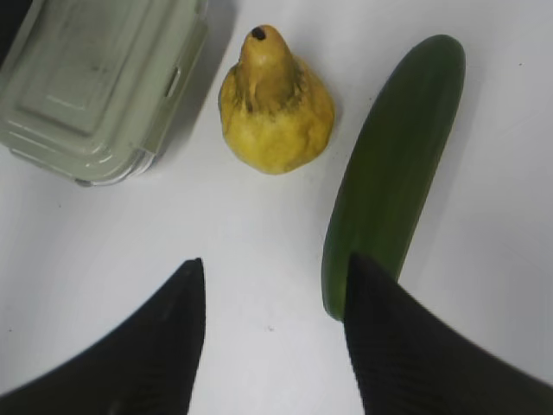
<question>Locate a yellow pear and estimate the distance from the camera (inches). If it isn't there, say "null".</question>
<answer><276, 113>, 8.9 inches</answer>
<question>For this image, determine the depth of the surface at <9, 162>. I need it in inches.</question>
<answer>12.5</answer>
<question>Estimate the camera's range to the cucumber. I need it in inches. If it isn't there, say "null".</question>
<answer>9.3</answer>
